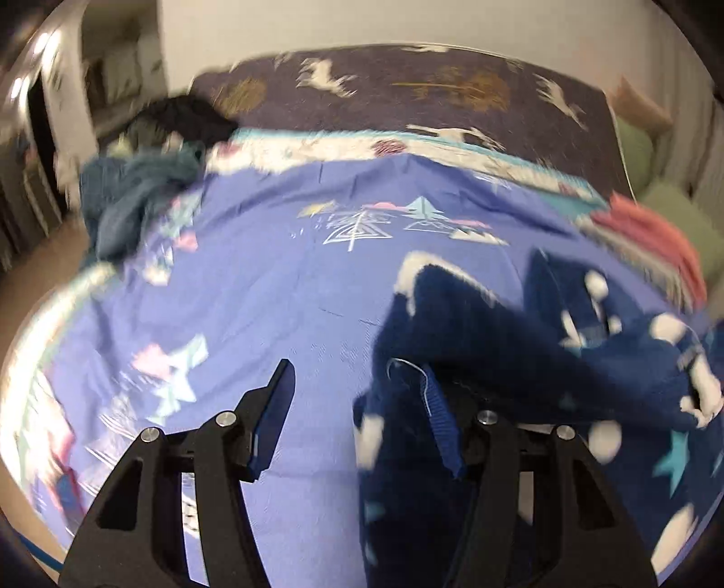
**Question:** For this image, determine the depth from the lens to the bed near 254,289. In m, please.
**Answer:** 0.349 metres

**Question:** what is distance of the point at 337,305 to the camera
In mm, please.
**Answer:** 265 millimetres

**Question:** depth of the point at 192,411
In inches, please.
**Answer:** 9.0 inches

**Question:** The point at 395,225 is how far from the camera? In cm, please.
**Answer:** 36.9 centimetres

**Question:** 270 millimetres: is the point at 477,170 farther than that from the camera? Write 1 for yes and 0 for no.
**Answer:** 1

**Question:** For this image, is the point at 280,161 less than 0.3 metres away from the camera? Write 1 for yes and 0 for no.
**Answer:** 0

